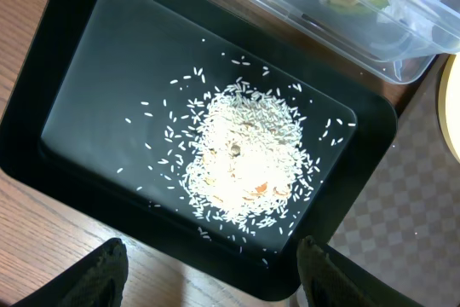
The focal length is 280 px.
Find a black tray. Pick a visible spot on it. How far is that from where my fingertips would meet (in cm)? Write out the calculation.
Where the fingertips would meet: pixel (207, 252), depth ≈ 9.5 cm
Black tray: pixel (66, 141), depth ≈ 25.1 cm
Ahead = object depth − fingertip depth = 25.1 − 9.5 = 15.6 cm
Right of the fingertips ≈ -12.9 cm
Down from the fingertips ≈ -4.5 cm
Distance = √(ahead² + right² + down²) = √(15.6² + (-12.9)² + (-4.5)²) = 20.7 cm
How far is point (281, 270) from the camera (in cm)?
25.7
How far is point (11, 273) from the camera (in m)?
0.278
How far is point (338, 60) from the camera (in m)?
0.234
